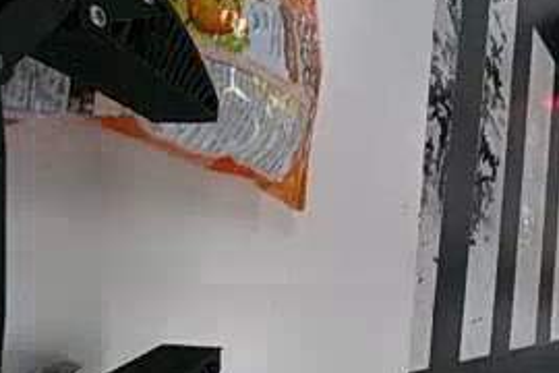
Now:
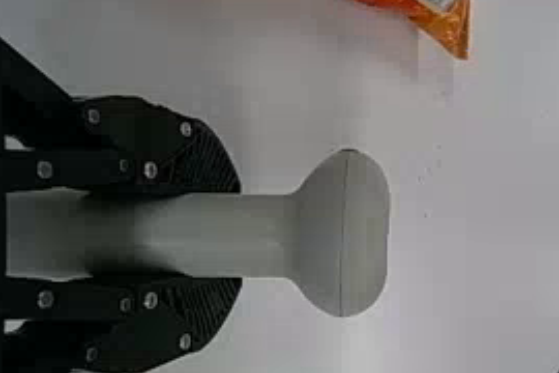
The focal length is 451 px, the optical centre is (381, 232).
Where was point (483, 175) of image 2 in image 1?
[321, 305]
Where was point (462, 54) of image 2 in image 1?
[300, 207]
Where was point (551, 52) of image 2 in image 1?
[388, 190]
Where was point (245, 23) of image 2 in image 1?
[74, 192]
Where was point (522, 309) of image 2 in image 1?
out of view
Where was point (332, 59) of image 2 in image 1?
[170, 217]
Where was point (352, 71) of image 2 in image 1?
[191, 226]
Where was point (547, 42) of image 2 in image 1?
[384, 181]
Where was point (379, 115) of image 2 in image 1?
[218, 263]
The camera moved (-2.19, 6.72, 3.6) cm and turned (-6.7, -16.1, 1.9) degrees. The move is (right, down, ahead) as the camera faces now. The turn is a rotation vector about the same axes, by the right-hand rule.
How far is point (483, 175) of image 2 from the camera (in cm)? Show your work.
In image 1: (321, 305)
Lens distortion: small
With the camera's turn undone = (321, 305) rotated by (6.7, 16.1, -1.9) degrees = (450, 251)
Parallax in y = 251 − 175 = 76 px
Pixels from centre = 251 − 232 = 19 px
Depth = (focal length × move down − pixels from centre × move ahead) / parallax = (451 × 6.72 − 19 × 3.6) / 76 = (3030.72 − 68.4) / 76 = 2962.32 / 76 = 39.0 cm
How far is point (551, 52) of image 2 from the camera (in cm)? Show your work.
In image 1: (388, 190)
Lens distortion: small
With the camera's turn undone = (388, 190) rotated by (6.7, 16.1, -1.9) degrees = (518, 130)
Parallax in y = 130 − 52 = 78 px
Pixels from centre = 130 − 232 = -102 px
Depth = (focal length × move down − pixels from centre × move ahead) / parallax = (451 × 6.72 − (-102) × 3.6) / 78 = (3030.72 − (-367.2)) / 78 = 3397.92 / 78 = 43.6 cm
